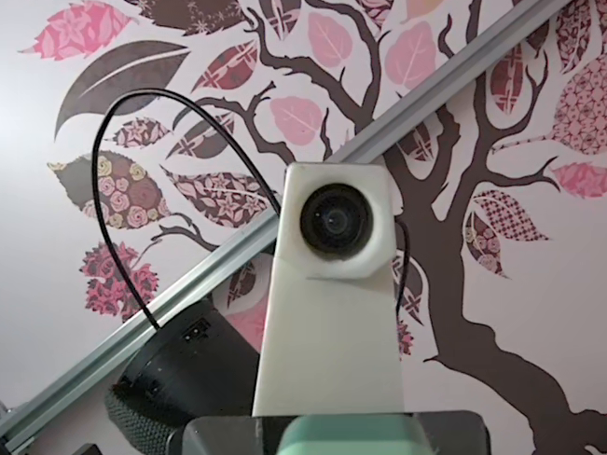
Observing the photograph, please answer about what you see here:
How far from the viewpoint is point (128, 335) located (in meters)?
0.68

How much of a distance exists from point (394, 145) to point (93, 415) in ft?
1.42

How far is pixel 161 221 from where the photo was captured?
700 millimetres

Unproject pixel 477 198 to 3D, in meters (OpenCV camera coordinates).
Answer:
(0.193, -0.029, 0.676)

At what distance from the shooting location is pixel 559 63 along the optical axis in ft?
2.18

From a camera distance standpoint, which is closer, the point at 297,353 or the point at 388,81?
the point at 297,353

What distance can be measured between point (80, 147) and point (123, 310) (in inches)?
6.66

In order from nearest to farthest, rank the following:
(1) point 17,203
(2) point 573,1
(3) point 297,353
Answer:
(3) point 297,353 < (2) point 573,1 < (1) point 17,203

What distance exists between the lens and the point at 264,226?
671 millimetres

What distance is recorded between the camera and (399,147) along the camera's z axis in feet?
2.23

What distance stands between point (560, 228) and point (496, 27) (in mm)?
212

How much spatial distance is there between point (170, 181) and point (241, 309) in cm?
15.1

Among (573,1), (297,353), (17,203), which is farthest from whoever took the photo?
(17,203)

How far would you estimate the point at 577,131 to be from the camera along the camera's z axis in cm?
66.5

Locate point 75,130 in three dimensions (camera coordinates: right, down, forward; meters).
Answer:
(-0.239, -0.095, 0.704)

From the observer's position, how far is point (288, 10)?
0.69 metres

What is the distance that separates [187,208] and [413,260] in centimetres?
25.2

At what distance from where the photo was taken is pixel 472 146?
0.67 meters

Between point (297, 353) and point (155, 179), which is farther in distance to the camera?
point (155, 179)

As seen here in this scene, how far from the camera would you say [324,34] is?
0.68 metres

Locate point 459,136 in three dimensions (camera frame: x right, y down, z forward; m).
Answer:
(0.171, -0.091, 0.675)

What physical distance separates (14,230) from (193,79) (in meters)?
0.25
